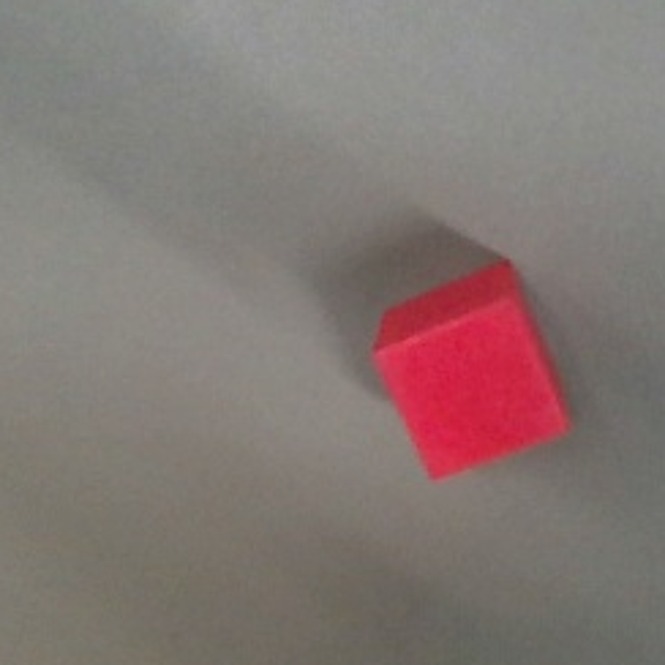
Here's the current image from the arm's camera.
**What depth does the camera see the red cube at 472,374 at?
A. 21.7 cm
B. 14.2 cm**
A

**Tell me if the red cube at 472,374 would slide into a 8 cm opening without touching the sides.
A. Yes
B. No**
A

